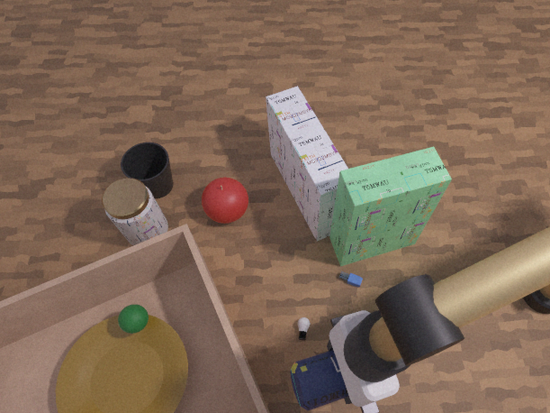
distance camera to the bulb at (302, 327) - 69.1 centimeters.
depth separation the box at (386, 204) to point (225, 337) - 11.6 centimeters.
true distance the bulb at (302, 327) to the plug at (351, 279) - 11.5 centimeters.
lens-to-ball at (133, 318) distance - 66.6 centimeters.
the plug at (351, 279) depth value - 72.9 centimeters.
point (288, 181) z distance from camera - 81.3 centimeters.
